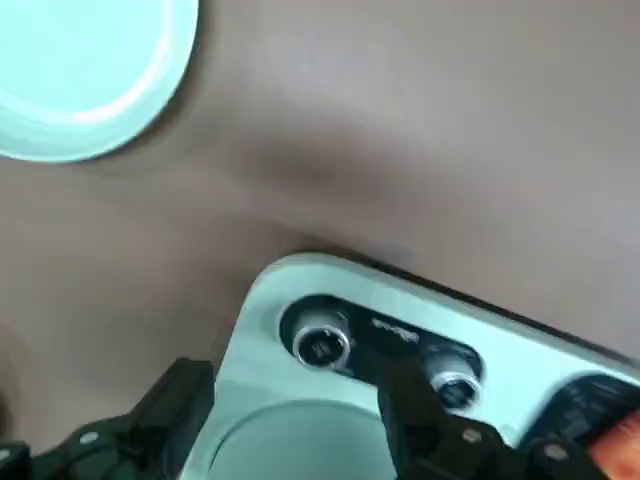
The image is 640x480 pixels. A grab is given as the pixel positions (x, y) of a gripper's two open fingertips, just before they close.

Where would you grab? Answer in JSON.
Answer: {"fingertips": [[266, 329], [367, 335]]}

